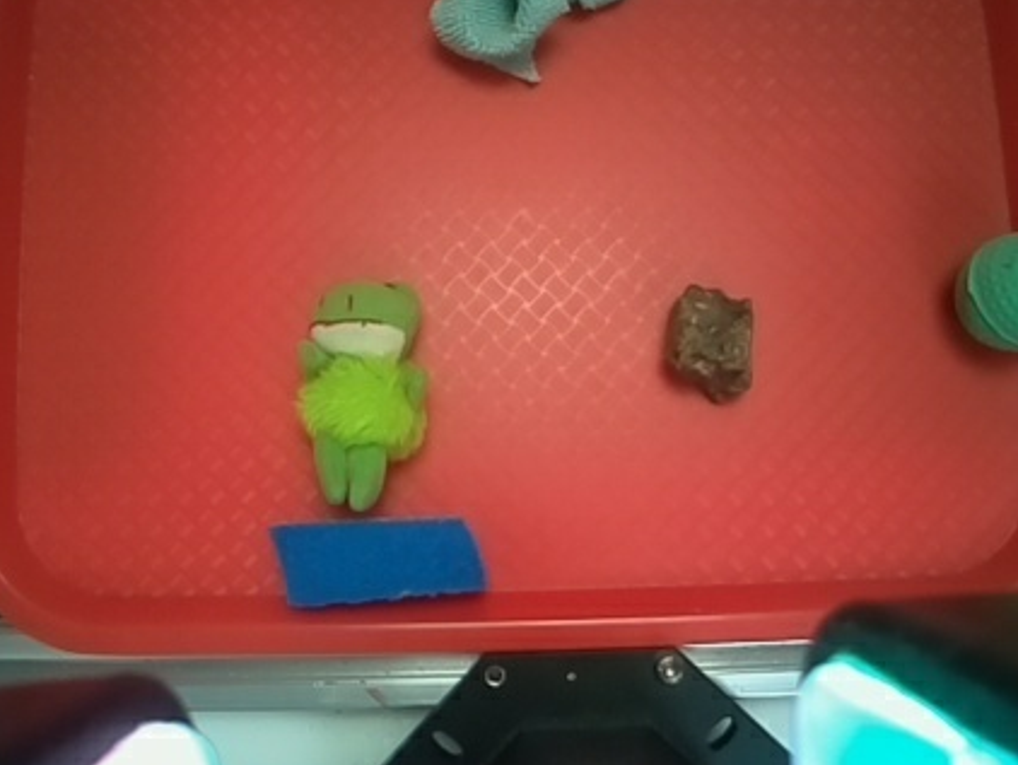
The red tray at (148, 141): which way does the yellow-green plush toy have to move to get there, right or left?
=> left
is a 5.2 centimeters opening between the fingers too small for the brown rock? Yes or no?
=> No
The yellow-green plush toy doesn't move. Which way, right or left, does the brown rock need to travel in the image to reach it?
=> left
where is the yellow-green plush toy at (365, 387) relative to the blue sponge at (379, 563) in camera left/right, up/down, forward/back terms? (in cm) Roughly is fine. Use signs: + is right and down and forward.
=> (0, -6, 0)
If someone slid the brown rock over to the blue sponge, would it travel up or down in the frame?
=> down
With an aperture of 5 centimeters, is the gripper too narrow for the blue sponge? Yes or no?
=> No
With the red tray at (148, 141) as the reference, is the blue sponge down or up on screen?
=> down
